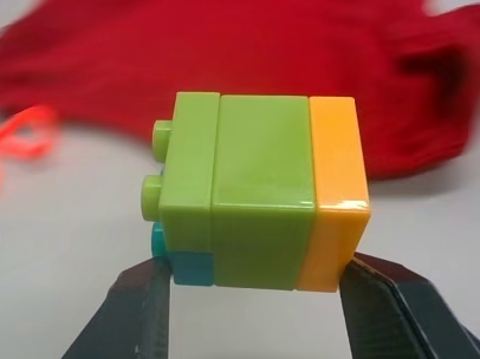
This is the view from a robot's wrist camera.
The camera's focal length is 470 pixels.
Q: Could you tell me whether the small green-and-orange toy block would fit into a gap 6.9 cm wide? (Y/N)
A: Y.
